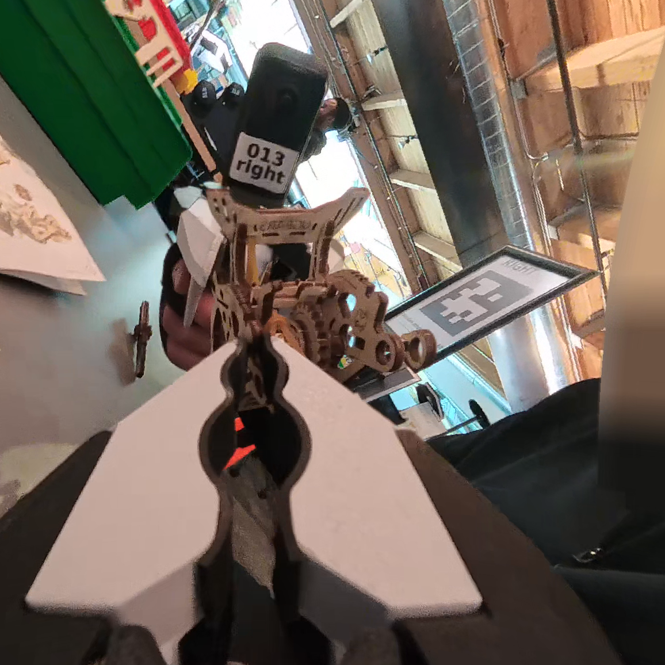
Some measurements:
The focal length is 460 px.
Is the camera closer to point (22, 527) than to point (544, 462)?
yep
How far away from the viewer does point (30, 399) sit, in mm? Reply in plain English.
Maybe 182 mm.
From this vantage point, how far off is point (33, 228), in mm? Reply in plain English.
244 mm, roughly.
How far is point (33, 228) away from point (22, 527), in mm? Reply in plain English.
Straight line: 235 mm.
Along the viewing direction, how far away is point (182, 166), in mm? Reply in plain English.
Its depth is about 429 mm.
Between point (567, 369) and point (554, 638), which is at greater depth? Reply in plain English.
My answer is point (567, 369).
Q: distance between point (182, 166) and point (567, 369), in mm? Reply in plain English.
5108 mm or so.
